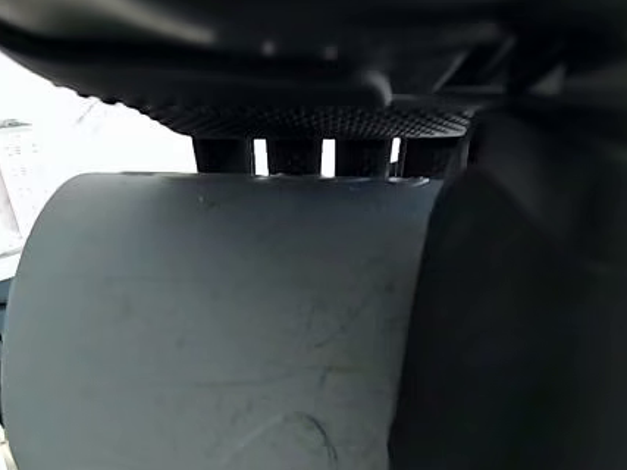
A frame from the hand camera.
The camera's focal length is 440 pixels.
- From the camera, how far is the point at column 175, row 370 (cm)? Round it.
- The camera is 7 centimetres from the point at column 175, row 370.
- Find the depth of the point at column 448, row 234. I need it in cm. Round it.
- It's 6 centimetres away.
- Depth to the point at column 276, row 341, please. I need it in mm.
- The depth is 72 millimetres.
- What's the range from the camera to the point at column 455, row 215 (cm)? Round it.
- The depth is 6 centimetres.
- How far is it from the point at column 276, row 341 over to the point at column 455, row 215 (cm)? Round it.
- Estimated: 3 centimetres.
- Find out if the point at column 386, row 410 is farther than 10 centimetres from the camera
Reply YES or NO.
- NO
